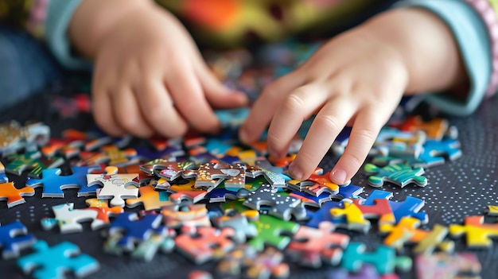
- the blue puzzle piece at column 64, row 182 to the scattered puzzle piece at column 373, row 258 straight line: 14.6 centimetres
- real length of the blue puzzle piece at column 64, row 182: 3.3 centimetres
- depth to the blue puzzle piece at column 64, row 182: 37.4 centimetres
- object length the scattered puzzle piece at column 373, row 258: 2.6 centimetres
